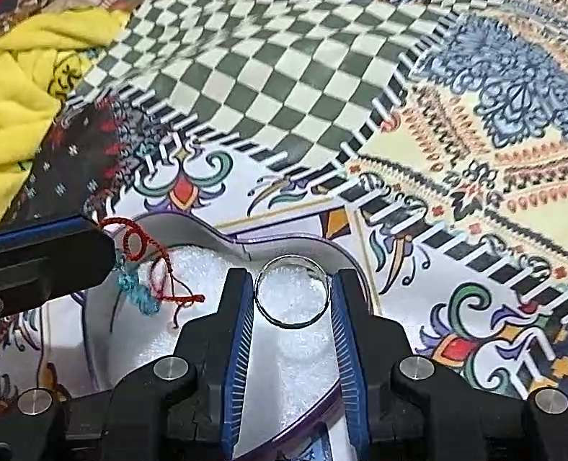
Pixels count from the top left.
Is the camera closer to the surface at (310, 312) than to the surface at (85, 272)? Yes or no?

no

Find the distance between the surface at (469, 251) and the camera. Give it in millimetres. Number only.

160

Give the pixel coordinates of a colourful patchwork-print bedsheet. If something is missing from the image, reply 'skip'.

(552, 145)

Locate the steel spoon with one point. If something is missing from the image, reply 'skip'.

skip

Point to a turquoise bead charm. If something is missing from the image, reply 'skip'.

(148, 275)

